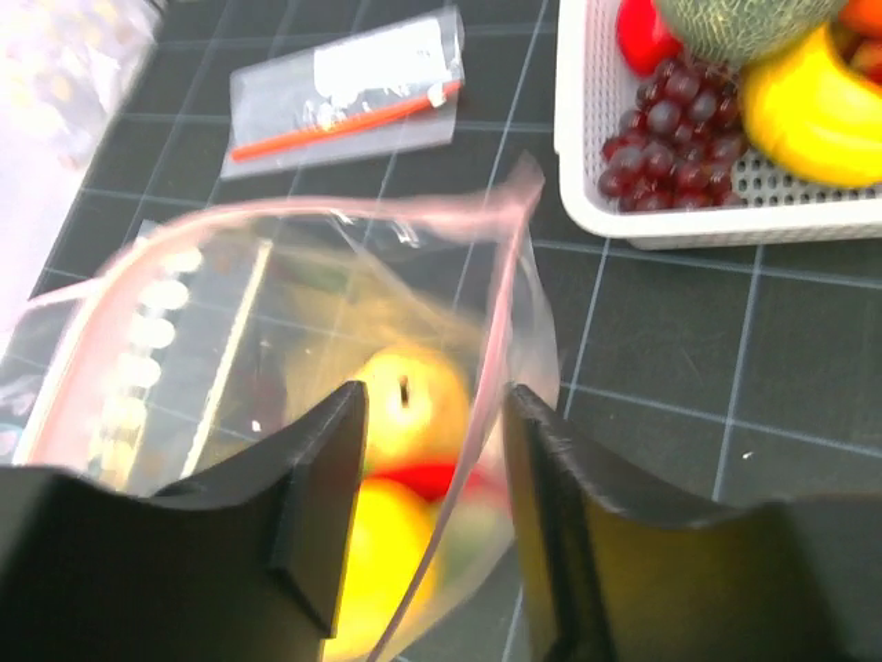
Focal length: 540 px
Looking at a see-through print of this image from behind, is the banana at pixel (809, 113) to the right or left of the glossy yellow toy lemon at pixel (390, 534)?
Answer:
left
If detections are sorted by top-left-origin y in ascending order, which comes first, the glossy yellow toy lemon at pixel (390, 534) or the banana at pixel (809, 113)?
Answer:
the banana
If this photo were flipped top-to-bottom, which side of the glossy yellow toy lemon at pixel (390, 534) would the banana at pixel (809, 113) be on: left or right?
Answer:
right
